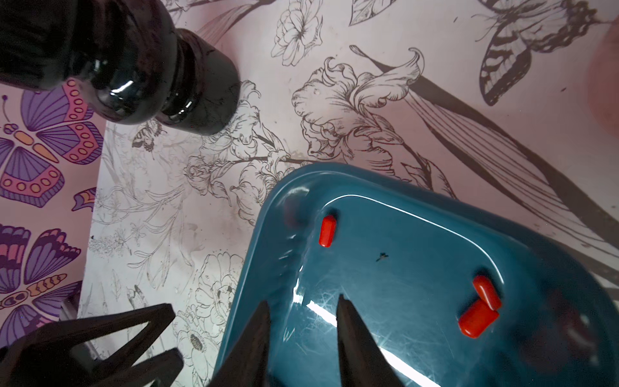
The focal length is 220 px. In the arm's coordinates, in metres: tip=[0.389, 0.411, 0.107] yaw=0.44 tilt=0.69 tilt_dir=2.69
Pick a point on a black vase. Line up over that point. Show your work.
Black vase: pixel (161, 83)
Going straight down, the gripper lands at: (358, 262)
Gap right in the picture ≈ -0.135 m
Gap up in the picture ≈ 0.133 m
Picture right, in the arm's axes = (cos(yaw), sin(yaw)) = (cos(0.44), sin(0.44)) = (0.905, 0.426)
Picture up, in the arm's axes = (-sin(yaw), cos(yaw)) = (-0.426, 0.905)
Move = gap right × picture right + gap up × picture up = -0.135 × (0.905, 0.426) + 0.133 × (-0.426, 0.905) = (-0.179, 0.063) m
Target = tip + move = (0.389, 0.411) + (-0.179, 0.063) = (0.210, 0.474) m
Length of the move = √((-0.179)² + 0.063²) = 0.190 m
Lined up before the move (within 0.02 m)? 0.190 ≥ 0.02, so no
